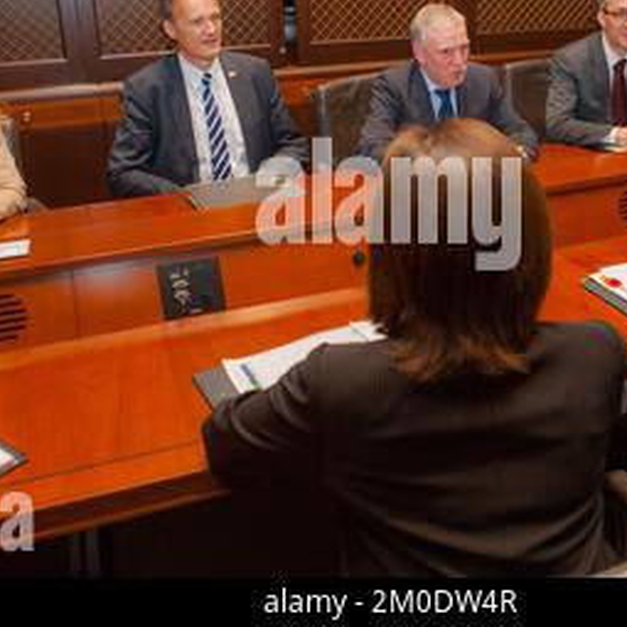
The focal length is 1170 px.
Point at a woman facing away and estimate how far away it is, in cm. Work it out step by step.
Position in the image: (446, 394)
Opposite edges: (421, 571), (485, 124)
Size in pixels = sqrt((485 - 421)**2 + (571 - 124)**2) = 452 px
Physical size ~ 58.3 cm
Distance from the camera = focal length * physical size / size in pixels = 1170 * 58.3 / 452 = 150.9 cm
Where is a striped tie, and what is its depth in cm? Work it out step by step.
Position in the image: (215, 131)
Opposite edges: (205, 74), (222, 178)
Size in pixels = sqrt((222 - 205)**2 + (178 - 74)**2) = 105 px
Physical size ~ 29.3 cm
Distance from the camera = focal length * physical size / size in pixels = 1170 * 29.3 / 105 = 326.5 cm
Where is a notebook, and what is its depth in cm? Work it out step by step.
Position in the image: (274, 362)
Opposite edges: (200, 392), (374, 325)
Size in pixels = sqrt((374 - 200)**2 + (392 - 325)**2) = 186 px
Physical size ~ 30.8 cm
Distance from the camera = focal length * physical size / size in pixels = 1170 * 30.8 / 186 = 193.7 cm
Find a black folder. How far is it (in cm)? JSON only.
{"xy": [618, 301], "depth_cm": 215.6}
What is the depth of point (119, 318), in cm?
211.6
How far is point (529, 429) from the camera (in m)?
1.50
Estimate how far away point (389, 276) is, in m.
1.52
